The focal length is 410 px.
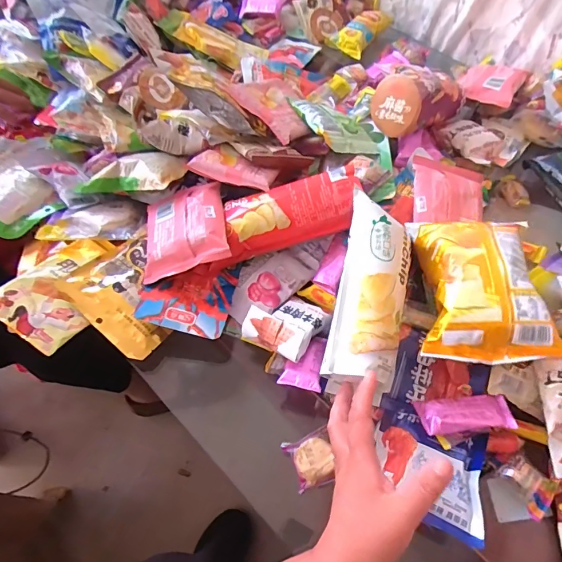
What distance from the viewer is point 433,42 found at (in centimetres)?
82.4

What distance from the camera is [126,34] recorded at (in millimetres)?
661

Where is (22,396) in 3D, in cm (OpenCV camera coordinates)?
(-63.7, 29.0, 101.5)

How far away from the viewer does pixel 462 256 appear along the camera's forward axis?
412mm

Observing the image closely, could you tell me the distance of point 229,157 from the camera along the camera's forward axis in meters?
0.551

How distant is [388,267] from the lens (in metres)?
0.419

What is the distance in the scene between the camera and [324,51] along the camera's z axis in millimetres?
818

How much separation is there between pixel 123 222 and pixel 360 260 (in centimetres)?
32.1

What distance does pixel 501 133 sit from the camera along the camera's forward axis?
0.661 m

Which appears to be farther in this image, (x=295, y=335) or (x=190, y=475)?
(x=190, y=475)

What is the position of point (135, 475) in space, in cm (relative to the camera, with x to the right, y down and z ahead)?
(-32.0, 43.2, 87.4)

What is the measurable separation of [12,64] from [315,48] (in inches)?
19.54

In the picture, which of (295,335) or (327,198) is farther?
(327,198)

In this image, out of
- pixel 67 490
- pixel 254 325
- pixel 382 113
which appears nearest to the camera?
pixel 254 325

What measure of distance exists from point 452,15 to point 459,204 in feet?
1.502

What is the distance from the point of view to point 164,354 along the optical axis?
0.498m

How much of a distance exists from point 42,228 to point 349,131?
0.422m

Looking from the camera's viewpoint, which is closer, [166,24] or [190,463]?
[166,24]

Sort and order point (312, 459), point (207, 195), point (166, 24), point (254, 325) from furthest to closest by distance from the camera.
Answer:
point (166, 24), point (207, 195), point (254, 325), point (312, 459)

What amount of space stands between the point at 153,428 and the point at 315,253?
2.039ft

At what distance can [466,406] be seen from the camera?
402 mm

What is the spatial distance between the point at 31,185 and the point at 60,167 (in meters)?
0.044

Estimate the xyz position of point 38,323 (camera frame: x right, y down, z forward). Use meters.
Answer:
(-0.271, 0.050, 0.470)
